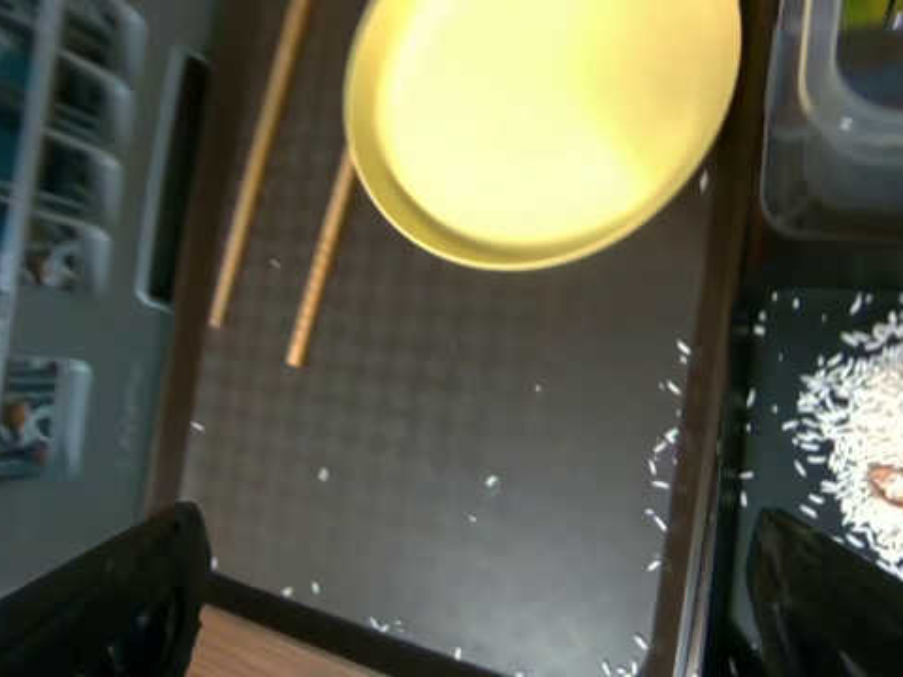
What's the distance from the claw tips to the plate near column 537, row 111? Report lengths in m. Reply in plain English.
It's 0.245 m.
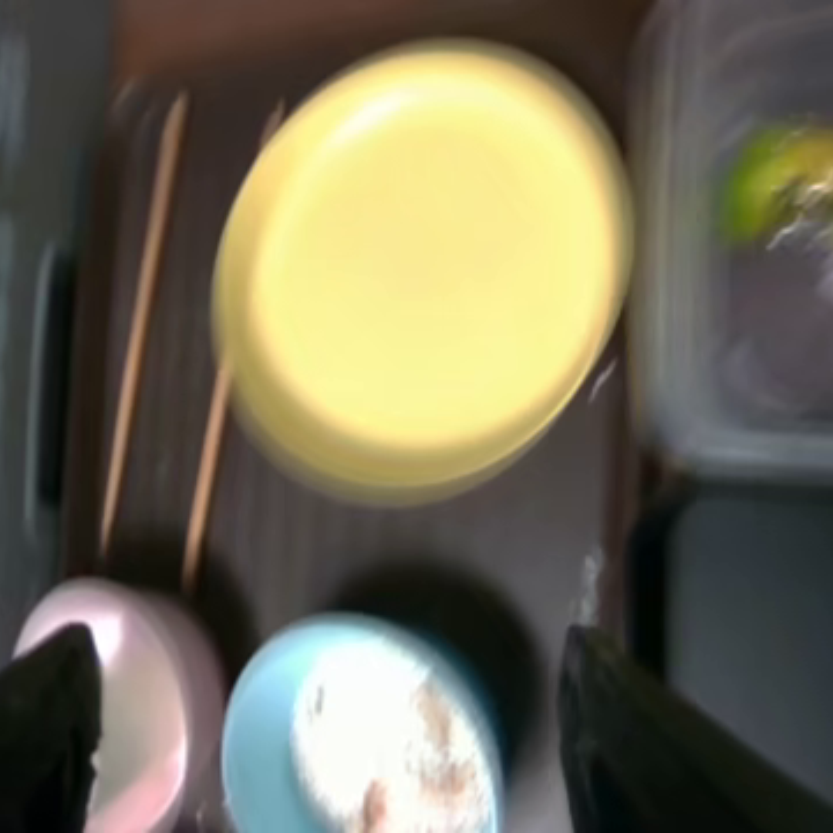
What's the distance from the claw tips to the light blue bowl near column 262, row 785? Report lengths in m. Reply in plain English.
It's 0.267 m.
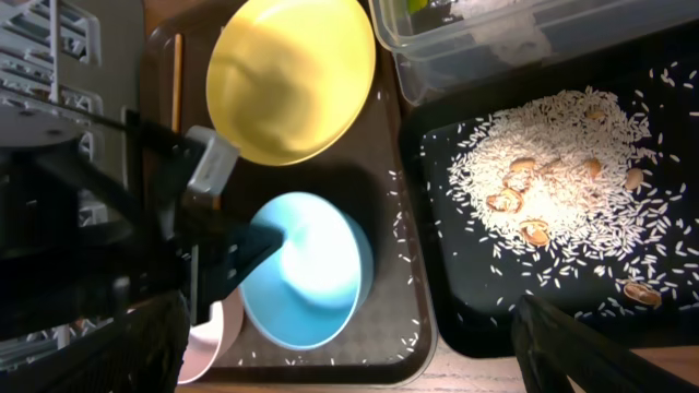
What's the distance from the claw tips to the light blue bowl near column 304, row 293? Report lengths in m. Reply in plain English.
It's 0.229 m.
